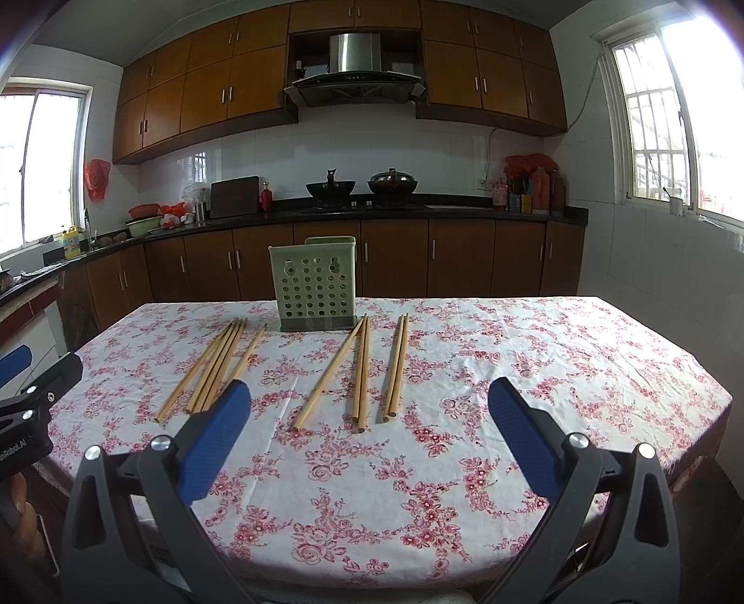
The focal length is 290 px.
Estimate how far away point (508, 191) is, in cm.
187.6
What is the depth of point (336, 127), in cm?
181.3
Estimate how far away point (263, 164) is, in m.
1.886
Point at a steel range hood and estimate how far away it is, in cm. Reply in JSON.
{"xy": [357, 78], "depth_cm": 132.7}
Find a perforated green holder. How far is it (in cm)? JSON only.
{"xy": [314, 275], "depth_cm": 42.8}
